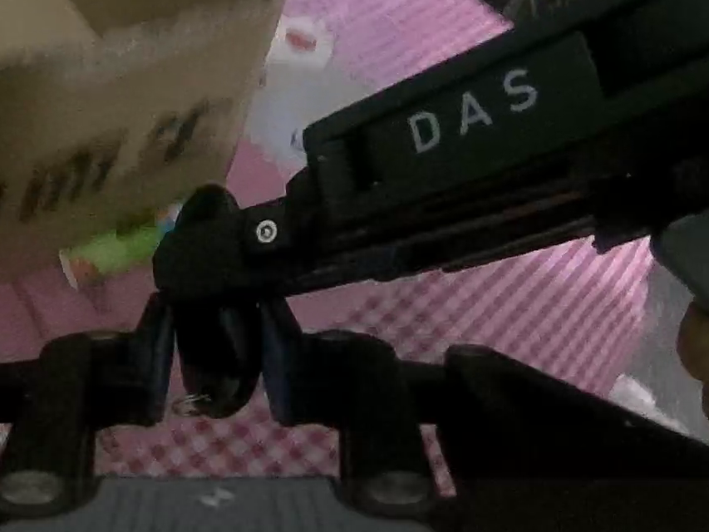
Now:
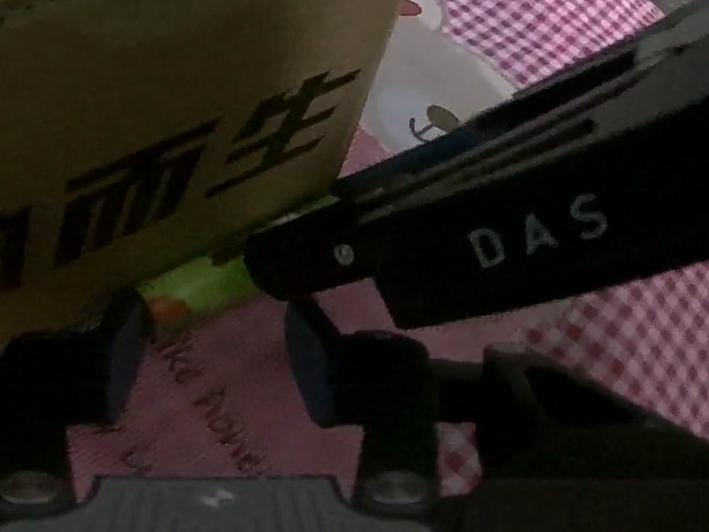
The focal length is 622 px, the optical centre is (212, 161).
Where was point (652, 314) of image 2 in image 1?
[478, 294]
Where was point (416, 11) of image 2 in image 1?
[310, 44]
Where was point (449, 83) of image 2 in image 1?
[330, 106]
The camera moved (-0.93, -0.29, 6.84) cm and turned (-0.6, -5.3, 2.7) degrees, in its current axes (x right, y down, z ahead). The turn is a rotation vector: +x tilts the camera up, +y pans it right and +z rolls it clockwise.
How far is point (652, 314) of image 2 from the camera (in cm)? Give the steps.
In image 1: (478, 294)
Lens distortion: too large to triangulate
Depth by eye ≈ 17.0 cm
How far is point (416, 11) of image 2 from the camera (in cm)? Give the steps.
In image 1: (310, 44)
Lens distortion: too large to triangulate
Depth by eye ≈ 26.6 cm
